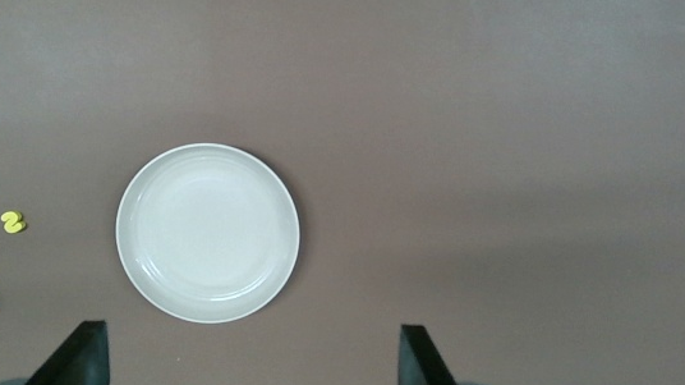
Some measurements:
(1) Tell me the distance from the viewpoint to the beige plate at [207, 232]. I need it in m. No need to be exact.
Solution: 0.55 meters
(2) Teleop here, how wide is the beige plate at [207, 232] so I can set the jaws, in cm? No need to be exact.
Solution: 20 centimeters
